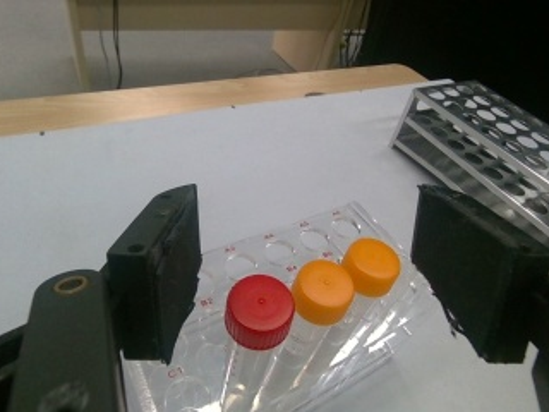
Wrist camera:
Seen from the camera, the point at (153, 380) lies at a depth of 14.5 cm.
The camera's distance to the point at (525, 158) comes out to 32.0 cm.
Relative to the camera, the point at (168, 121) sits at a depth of 39.5 cm.
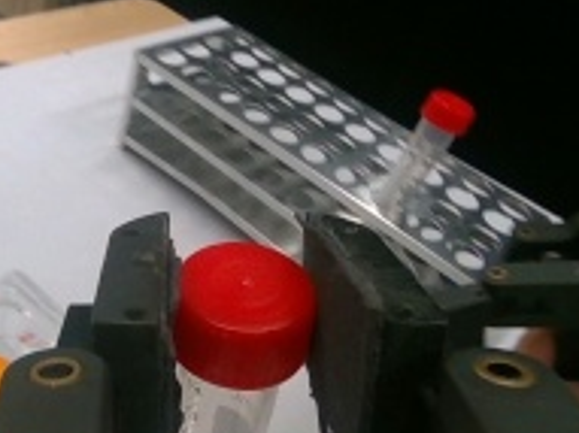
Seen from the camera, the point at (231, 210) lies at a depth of 40.5 cm.
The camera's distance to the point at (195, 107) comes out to 43.4 cm.
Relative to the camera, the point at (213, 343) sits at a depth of 9.6 cm.
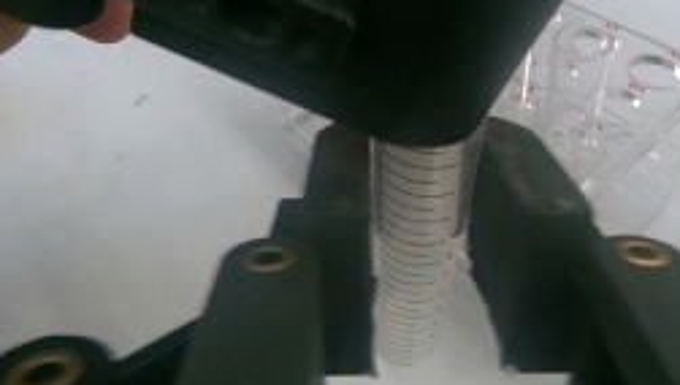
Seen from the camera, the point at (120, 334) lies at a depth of 22.4 cm.
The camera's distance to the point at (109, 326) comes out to 22.7 cm.
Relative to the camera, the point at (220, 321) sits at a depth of 6.2 cm.
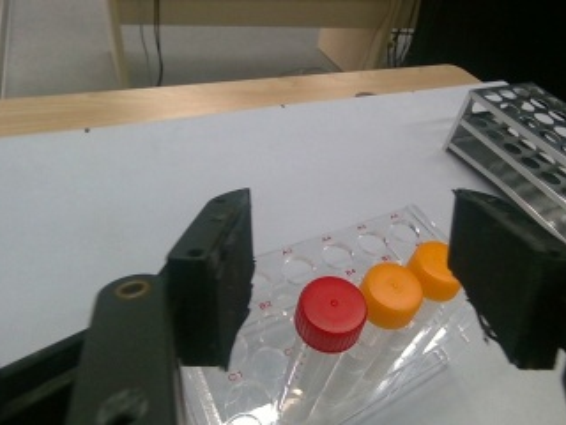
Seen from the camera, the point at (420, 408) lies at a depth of 21.9 cm.
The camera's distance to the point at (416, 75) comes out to 60.7 cm.
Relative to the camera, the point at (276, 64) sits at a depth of 210.6 cm.
